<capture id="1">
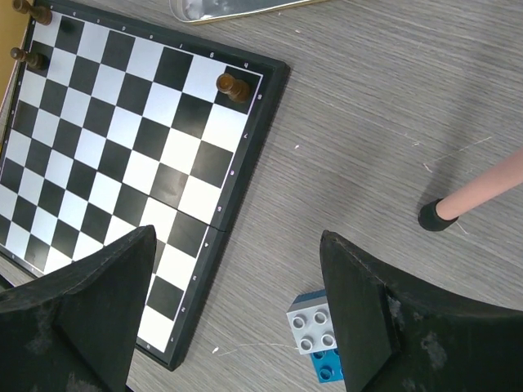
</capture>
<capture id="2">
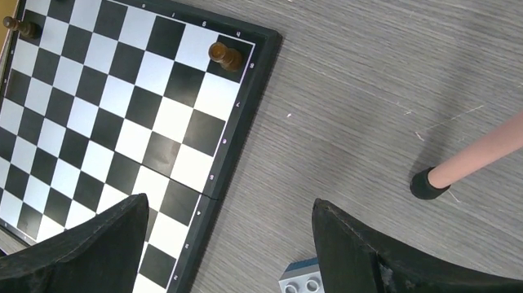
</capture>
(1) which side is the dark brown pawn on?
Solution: Left
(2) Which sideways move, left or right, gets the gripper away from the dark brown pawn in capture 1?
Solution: Right
